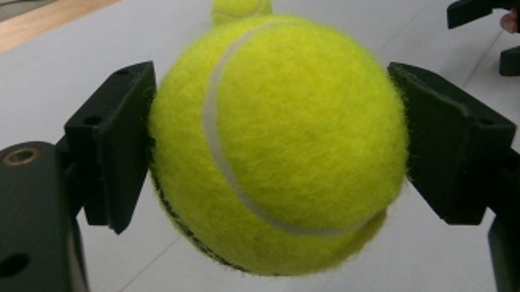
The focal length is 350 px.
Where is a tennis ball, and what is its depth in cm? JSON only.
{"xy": [279, 130], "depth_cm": 7.2}
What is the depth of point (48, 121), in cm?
29.7
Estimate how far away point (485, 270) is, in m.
0.221
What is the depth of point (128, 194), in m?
0.086
